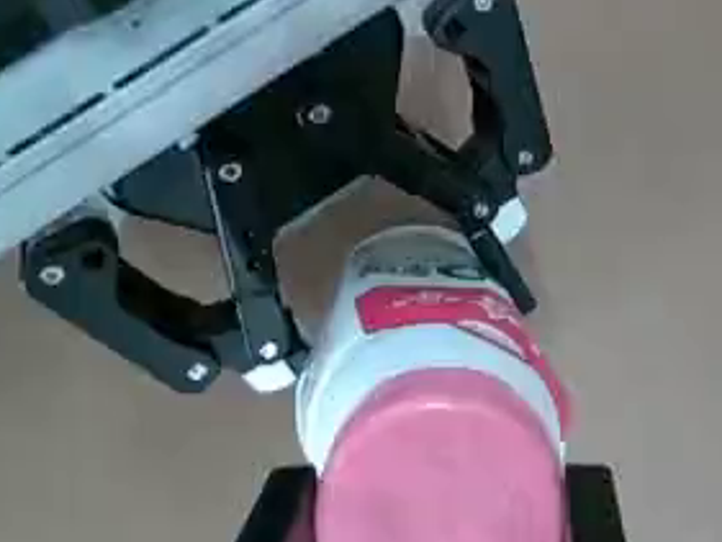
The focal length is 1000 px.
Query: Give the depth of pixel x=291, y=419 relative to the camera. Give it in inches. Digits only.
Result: 14.1
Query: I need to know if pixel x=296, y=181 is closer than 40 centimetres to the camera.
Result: yes
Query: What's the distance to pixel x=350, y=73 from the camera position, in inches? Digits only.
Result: 7.5
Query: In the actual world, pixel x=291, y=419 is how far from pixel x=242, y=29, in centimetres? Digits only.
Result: 24.3
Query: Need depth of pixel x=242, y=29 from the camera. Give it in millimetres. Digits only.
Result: 129
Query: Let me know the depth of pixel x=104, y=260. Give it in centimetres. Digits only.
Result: 19.4
